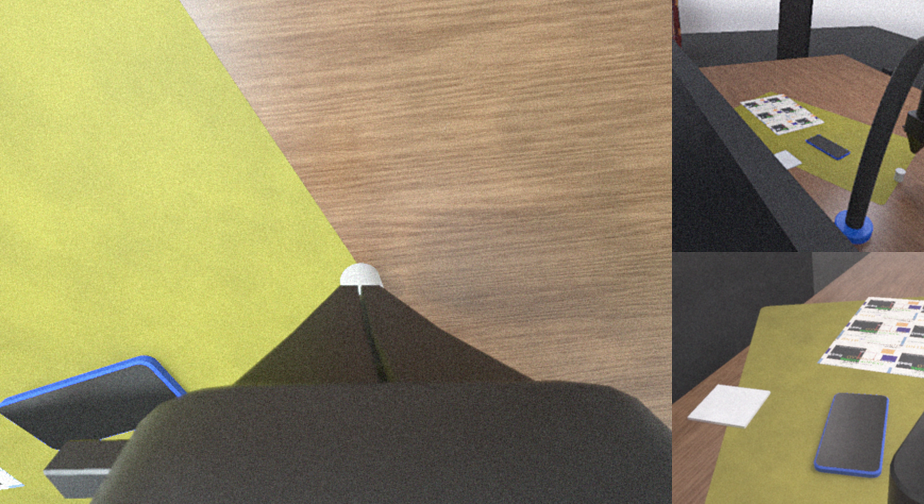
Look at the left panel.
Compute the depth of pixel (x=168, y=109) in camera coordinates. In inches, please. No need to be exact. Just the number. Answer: 6
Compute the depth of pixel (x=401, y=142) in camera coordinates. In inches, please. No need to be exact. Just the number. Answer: 6
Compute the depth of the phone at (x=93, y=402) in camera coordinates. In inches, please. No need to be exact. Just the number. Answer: 9
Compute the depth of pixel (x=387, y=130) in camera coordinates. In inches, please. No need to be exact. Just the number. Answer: 6
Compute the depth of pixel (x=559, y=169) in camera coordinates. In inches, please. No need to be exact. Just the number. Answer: 7
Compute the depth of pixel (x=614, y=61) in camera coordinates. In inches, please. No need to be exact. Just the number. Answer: 6
